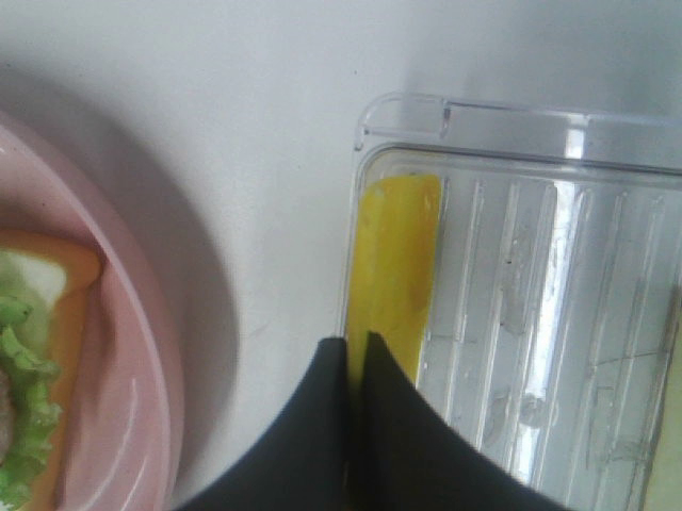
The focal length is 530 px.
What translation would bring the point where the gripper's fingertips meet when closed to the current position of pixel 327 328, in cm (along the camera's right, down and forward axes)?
(-0.5, 0.1, 6.5)

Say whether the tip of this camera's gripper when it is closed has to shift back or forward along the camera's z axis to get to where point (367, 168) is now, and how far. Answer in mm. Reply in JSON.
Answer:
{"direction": "forward", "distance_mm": 53}

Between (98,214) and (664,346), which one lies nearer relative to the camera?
(98,214)

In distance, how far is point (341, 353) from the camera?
107 mm

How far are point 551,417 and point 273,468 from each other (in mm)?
145

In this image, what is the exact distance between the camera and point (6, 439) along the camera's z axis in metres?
0.163

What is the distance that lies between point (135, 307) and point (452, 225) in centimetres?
10.0

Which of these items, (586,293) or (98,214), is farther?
(586,293)

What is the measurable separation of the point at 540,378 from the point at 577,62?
0.103 m

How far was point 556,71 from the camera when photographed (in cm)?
16.4

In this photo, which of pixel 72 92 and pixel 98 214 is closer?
pixel 98 214

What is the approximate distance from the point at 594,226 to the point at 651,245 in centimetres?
1.9

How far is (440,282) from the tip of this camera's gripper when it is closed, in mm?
69

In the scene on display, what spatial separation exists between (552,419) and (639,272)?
5.8 cm

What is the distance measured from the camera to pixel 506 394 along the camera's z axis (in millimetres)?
185

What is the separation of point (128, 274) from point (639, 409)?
0.560ft

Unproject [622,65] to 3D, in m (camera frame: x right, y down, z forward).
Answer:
(0.085, -0.051, 0.162)

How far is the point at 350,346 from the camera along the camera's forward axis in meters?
0.110

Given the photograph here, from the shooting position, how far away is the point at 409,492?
0.063 metres

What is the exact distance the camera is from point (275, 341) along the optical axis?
0.188 meters

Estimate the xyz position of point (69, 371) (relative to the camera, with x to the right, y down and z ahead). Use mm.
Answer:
(-87, 44, 173)

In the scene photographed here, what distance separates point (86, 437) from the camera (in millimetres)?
193

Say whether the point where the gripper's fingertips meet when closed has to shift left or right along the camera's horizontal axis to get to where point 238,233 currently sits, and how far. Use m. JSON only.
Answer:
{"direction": "left", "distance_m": 0.035}

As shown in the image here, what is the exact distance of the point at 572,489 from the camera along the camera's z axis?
7.46 inches

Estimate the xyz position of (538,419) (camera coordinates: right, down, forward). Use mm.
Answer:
(68, 64, 186)
